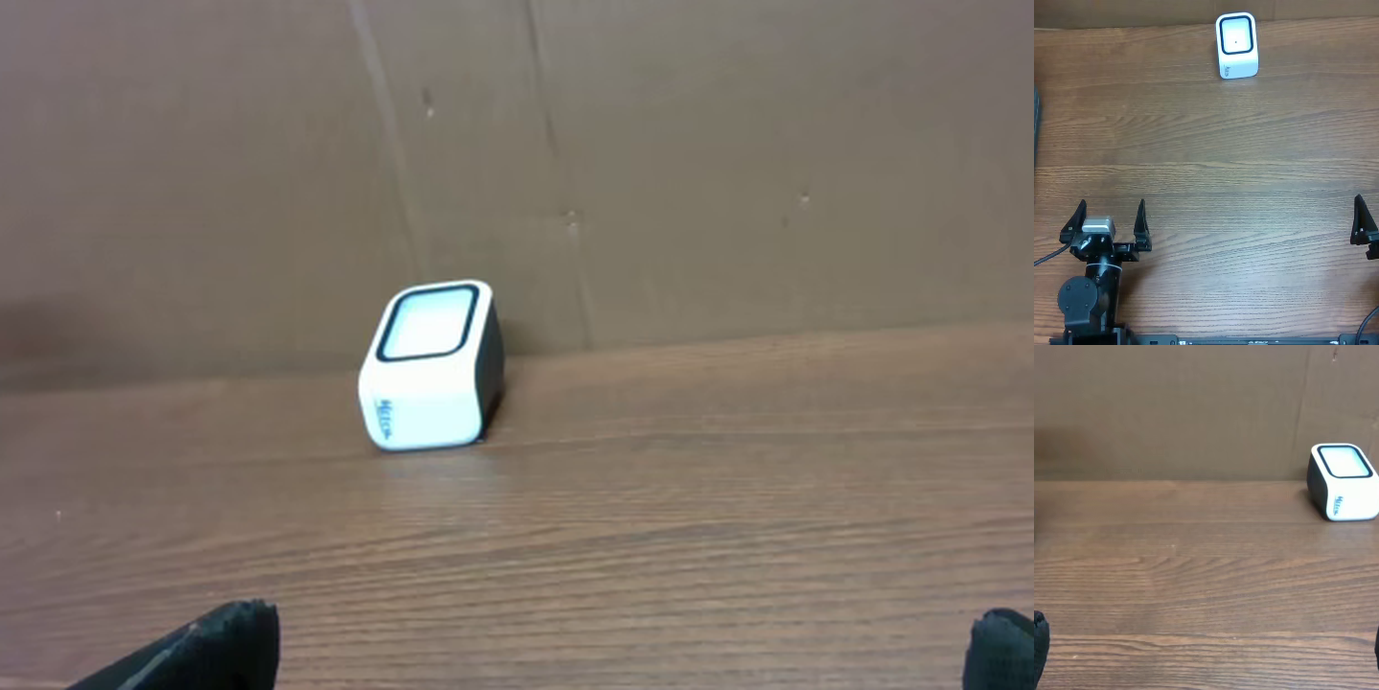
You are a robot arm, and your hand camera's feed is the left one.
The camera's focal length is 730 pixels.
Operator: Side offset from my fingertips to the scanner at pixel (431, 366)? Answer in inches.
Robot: 5.5 inches to the left
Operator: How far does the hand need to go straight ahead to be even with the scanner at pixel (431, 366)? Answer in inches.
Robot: Approximately 15.6 inches
